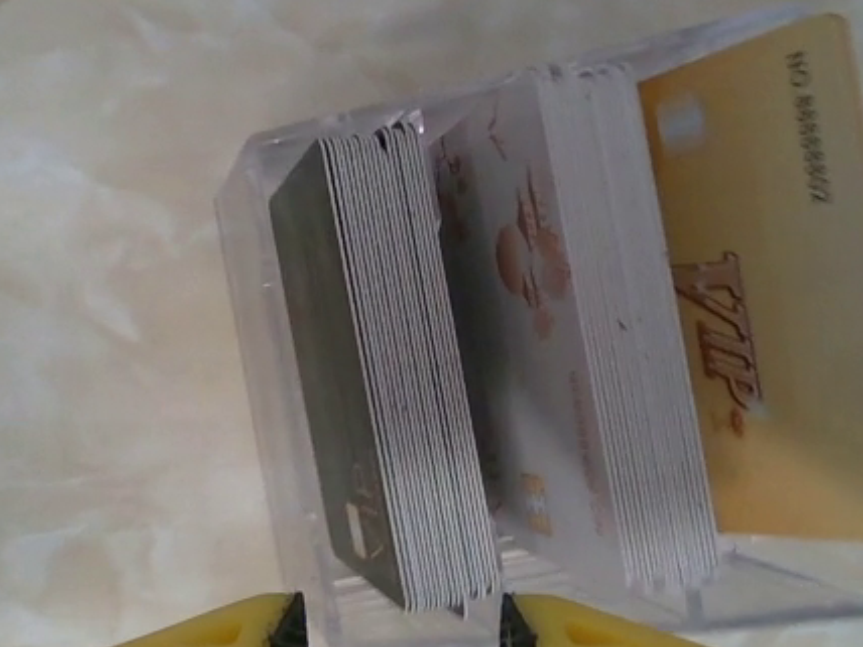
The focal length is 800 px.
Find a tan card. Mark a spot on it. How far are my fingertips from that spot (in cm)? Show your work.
Where the fingertips would meet: pixel (404, 632), depth ≈ 9.3 cm
Tan card: pixel (759, 142), depth ≈ 13.1 cm
Ahead = object depth − fingertip depth = 13.1 − 9.3 = 3.8 cm
Right of the fingertips ≈ 5.9 cm
Down from the fingertips ≈ -6.7 cm
Distance = √(ahead² + right² + down²) = √(3.8² + 5.9² + (-6.7)²) = 9.7 cm
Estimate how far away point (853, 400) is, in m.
0.125
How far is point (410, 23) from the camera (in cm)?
19.6
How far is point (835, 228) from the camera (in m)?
0.126
